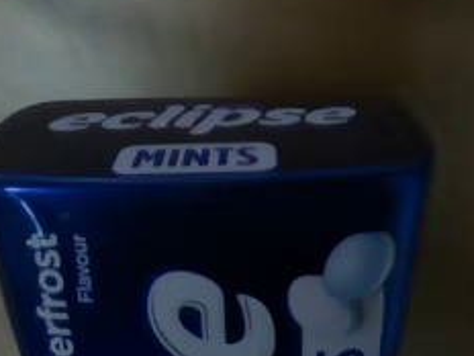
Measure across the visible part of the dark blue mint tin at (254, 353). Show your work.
True size: about 3.5 cm
Edges: (21, 353), (395, 353)
Size in pixels = 395 - 21 = 374 px
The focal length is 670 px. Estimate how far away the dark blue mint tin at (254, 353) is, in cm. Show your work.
Depth = focal length * true size / size in pixels = 670 * 3.5 / 374 = 6.3 cm
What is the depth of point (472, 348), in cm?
13.6
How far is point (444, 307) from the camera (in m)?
0.133
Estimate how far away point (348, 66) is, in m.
0.120
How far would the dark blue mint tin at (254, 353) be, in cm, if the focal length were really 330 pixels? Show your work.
Depth = focal length * true size / size in pixels = 330 * 3.5 / 374 = 3.1 cm
